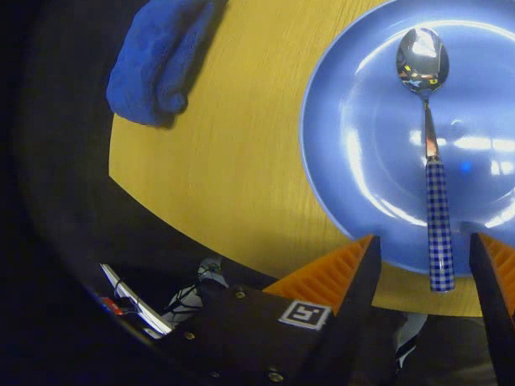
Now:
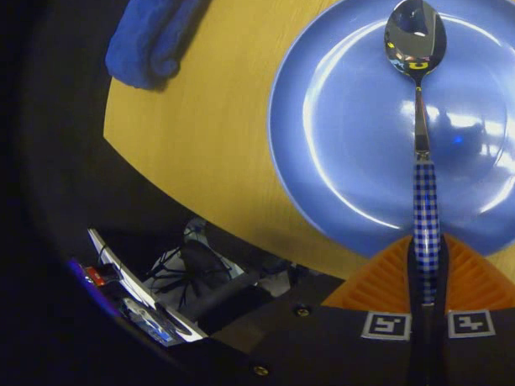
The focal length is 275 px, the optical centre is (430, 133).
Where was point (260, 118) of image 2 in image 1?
[281, 147]
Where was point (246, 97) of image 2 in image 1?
[264, 126]
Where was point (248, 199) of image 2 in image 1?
[274, 234]
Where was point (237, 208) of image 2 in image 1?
[262, 244]
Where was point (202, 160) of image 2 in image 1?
[219, 195]
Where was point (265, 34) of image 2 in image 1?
[279, 62]
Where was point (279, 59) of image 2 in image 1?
[297, 85]
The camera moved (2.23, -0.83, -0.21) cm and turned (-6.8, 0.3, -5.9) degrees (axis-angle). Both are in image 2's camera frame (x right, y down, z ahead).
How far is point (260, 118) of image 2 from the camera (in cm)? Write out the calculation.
Match in image 1: (281, 147)
Lens distortion: too large to triangulate
Depth ≈ 19.7 cm
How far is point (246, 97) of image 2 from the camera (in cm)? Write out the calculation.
Match in image 1: (264, 126)
Lens distortion: too large to triangulate
Depth ≈ 19.8 cm
